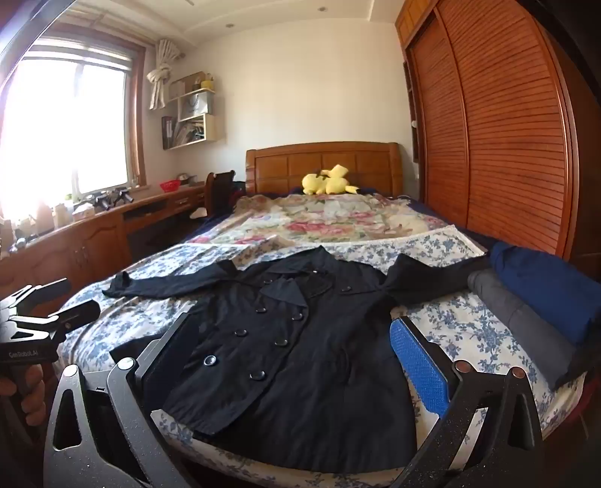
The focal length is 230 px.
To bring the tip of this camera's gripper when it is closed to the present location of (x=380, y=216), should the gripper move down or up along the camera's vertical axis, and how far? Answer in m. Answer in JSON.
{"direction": "up", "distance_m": 0.227}

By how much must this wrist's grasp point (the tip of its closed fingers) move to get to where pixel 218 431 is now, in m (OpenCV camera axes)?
(-0.094, 0.187, 0.077)

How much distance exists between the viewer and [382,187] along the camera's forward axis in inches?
75.51

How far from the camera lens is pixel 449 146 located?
1067 mm

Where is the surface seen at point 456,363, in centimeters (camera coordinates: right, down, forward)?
(6.0, 4.3, 6.2)

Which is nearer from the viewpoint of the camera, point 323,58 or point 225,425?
point 225,425

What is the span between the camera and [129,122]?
152.2 centimetres

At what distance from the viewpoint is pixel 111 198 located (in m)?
1.282

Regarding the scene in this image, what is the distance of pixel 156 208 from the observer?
1547 mm

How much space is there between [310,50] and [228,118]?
43.36 inches

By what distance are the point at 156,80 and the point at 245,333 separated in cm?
238.4

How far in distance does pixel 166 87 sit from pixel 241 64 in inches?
32.27

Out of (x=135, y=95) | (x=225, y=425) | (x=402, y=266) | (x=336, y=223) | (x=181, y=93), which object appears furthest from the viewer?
(x=181, y=93)

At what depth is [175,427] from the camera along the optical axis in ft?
0.730

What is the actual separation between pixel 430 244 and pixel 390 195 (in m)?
1.295

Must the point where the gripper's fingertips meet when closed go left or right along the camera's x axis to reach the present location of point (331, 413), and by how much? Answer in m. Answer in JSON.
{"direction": "right", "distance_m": 0.046}

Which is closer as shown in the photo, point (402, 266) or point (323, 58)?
point (402, 266)

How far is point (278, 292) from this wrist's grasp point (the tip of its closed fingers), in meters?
0.475

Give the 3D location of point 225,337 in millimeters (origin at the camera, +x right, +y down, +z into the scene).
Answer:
(-136, 174, 419)

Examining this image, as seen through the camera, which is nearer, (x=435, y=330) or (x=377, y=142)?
(x=435, y=330)

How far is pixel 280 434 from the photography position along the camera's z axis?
0.722ft

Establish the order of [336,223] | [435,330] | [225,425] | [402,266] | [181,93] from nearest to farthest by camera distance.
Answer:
[225,425] → [435,330] → [402,266] → [336,223] → [181,93]

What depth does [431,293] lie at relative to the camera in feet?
1.591

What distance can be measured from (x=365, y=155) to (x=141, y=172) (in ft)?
6.762

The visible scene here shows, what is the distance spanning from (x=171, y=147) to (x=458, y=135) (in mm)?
2477

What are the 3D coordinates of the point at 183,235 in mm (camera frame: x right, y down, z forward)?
(-802, -96, 1538)

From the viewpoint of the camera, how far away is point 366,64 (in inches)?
63.68
